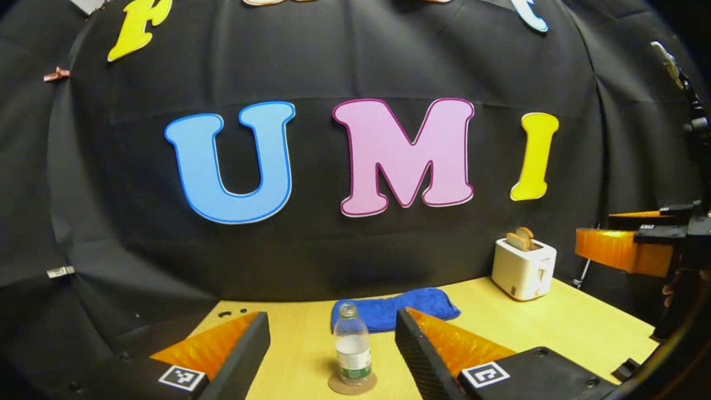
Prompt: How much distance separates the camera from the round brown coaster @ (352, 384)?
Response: around 379mm

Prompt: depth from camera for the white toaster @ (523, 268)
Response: around 586mm

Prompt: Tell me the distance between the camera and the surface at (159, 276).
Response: around 571mm

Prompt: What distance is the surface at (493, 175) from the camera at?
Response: around 653mm

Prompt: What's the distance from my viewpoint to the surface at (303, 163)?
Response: around 572mm

